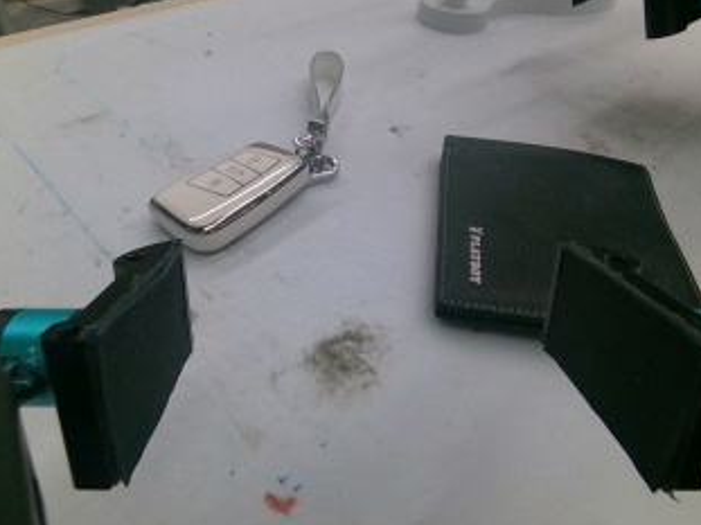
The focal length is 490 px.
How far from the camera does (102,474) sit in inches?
2.77

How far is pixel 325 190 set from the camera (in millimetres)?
242

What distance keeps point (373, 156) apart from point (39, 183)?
0.169 metres

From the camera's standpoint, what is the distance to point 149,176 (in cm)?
24.0

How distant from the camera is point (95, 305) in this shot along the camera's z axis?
7.4 centimetres

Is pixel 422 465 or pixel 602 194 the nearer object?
pixel 422 465

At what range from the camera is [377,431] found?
15.8cm

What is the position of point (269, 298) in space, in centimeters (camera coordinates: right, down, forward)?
(-3.2, 1.4, 19.2)

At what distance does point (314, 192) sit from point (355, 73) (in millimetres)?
135

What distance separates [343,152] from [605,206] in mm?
130

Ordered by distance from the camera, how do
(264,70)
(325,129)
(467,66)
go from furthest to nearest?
1. (467,66)
2. (264,70)
3. (325,129)

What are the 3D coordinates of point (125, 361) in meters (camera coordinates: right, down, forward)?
(-0.035, 0.015, 0.074)

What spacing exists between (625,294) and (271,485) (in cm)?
11.0

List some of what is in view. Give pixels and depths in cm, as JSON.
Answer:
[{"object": "fob", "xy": [231, 197], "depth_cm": 20.5}, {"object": "wallet", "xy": [544, 235], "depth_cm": 20.9}]

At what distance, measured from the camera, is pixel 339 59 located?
12.25 inches

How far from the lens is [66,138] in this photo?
25.8 centimetres

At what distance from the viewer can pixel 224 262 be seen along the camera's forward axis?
203mm

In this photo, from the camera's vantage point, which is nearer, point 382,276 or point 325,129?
point 382,276
